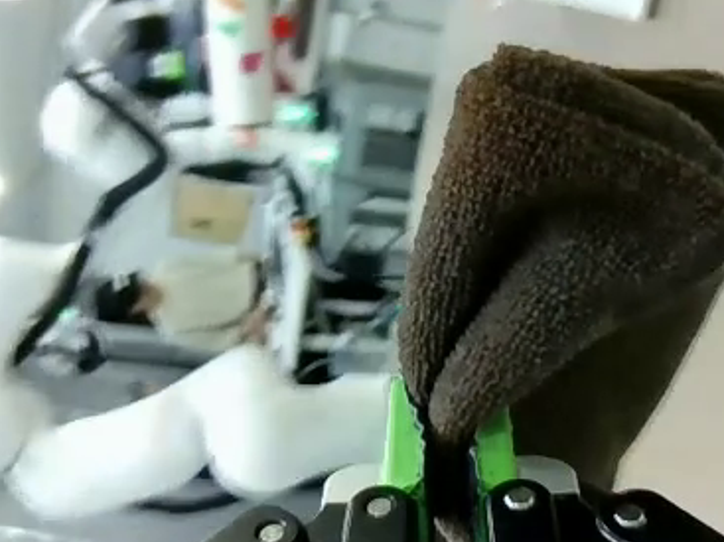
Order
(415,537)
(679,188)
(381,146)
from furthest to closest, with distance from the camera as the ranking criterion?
(381,146)
(679,188)
(415,537)

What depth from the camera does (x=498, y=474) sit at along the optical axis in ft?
0.36

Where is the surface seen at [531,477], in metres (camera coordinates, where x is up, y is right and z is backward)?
(-0.034, 0.027, -0.111)

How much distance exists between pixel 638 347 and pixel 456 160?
0.06m

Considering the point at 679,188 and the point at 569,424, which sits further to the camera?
the point at 569,424

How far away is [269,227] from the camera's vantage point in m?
2.94

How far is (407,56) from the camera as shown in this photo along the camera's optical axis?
301.2 cm

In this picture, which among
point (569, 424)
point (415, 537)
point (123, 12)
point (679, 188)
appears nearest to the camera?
point (415, 537)

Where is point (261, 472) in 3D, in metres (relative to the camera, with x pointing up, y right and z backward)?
(-0.212, -0.107, -0.736)

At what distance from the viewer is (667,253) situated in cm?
11.9

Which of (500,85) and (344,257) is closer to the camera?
(500,85)

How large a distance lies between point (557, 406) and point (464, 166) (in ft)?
0.17

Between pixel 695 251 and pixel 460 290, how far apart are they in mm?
43

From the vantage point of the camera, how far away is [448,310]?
12.7cm

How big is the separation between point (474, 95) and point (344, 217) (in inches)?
85.04

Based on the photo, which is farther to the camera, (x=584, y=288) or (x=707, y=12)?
(x=707, y=12)

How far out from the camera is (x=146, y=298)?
3.51 metres

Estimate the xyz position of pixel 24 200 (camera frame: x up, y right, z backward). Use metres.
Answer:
(0.439, -2.292, -4.505)

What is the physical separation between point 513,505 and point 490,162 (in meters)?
0.06

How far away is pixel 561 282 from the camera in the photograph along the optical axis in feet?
0.40

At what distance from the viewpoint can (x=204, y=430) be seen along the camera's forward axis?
0.76 metres

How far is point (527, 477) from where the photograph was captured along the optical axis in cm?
11.1

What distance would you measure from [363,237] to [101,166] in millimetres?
1589
